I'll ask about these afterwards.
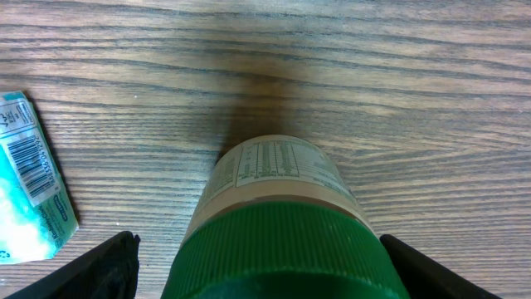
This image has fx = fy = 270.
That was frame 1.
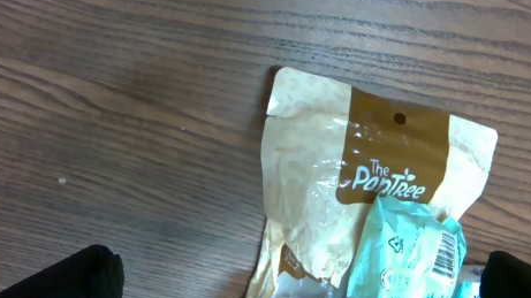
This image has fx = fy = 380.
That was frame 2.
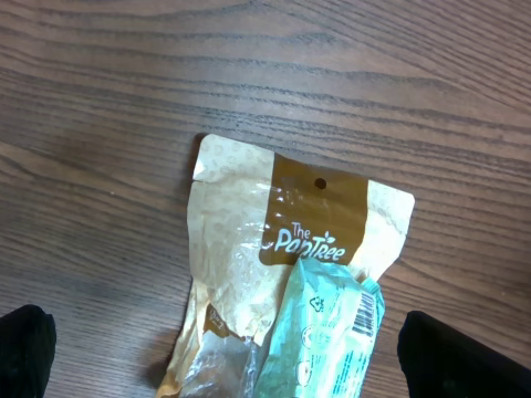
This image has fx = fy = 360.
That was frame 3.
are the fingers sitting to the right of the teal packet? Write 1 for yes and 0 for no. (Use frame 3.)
0
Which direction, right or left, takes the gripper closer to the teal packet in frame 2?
right
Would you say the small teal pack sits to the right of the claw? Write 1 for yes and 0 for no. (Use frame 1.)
0
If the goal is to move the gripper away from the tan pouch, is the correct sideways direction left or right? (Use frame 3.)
left
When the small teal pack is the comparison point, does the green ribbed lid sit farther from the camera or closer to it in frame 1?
closer
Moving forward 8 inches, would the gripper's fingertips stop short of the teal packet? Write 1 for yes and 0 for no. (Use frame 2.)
0
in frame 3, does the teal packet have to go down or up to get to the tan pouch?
up
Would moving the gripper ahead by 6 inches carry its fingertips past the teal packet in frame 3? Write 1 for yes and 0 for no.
1
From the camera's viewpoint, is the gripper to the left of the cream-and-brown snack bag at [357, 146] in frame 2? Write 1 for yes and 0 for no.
1
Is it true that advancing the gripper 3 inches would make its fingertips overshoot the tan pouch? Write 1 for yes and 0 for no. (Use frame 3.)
0
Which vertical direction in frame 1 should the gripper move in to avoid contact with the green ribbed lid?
down
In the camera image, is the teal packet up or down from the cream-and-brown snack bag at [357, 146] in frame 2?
down
